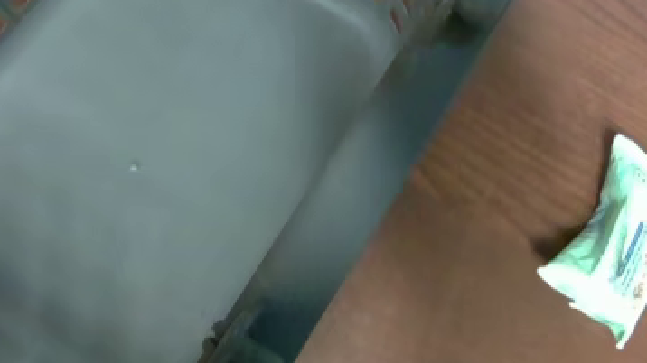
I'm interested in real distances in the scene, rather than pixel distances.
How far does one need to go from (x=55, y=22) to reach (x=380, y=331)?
1.001 feet

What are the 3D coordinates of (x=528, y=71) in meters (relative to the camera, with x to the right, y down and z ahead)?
(0.157, -0.084, 0.446)

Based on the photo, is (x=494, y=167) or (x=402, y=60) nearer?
(x=402, y=60)

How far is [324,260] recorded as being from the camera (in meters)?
0.127

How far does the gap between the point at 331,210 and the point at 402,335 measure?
28.1cm

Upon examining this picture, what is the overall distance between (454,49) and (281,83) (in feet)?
0.911

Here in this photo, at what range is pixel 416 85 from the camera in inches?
5.40

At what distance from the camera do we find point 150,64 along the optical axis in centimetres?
40.8

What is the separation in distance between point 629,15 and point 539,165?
0.155m

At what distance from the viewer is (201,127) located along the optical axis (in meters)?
0.398

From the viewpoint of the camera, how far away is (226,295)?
0.369 metres

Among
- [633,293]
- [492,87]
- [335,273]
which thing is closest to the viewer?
[335,273]

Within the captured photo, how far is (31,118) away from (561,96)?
37.6 centimetres

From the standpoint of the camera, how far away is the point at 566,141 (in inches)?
16.97

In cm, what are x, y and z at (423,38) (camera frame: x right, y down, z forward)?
(2.4, -3.4, 14.2)

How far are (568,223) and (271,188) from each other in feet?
0.699

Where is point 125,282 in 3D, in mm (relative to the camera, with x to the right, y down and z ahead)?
(-123, 63, 369)

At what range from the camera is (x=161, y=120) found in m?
0.398

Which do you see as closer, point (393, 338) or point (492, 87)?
point (393, 338)

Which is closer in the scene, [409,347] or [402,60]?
[402,60]

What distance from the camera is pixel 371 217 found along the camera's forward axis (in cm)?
12.9

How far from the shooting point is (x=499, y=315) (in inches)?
15.54

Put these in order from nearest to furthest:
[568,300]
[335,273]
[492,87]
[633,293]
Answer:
[335,273]
[633,293]
[568,300]
[492,87]
